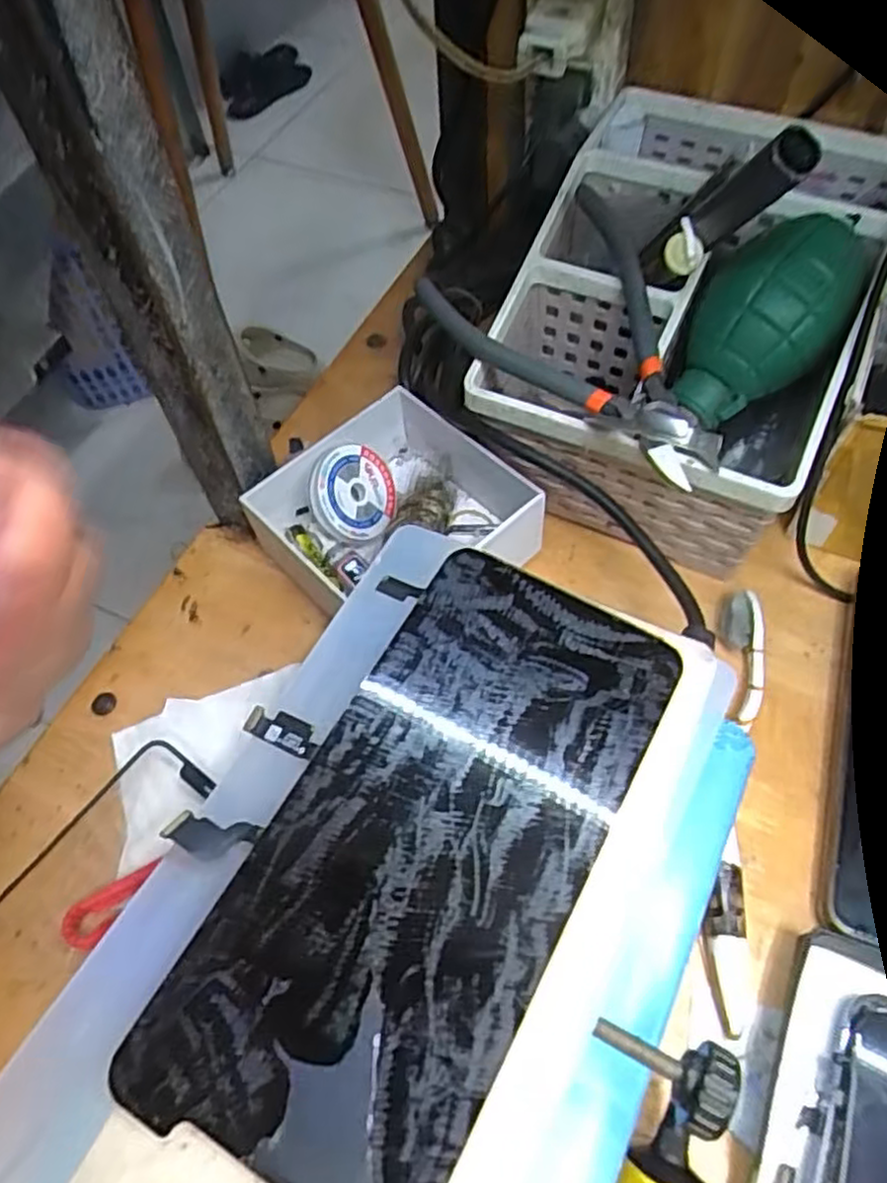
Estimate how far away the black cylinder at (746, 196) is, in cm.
26.6
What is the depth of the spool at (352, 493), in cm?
37.1
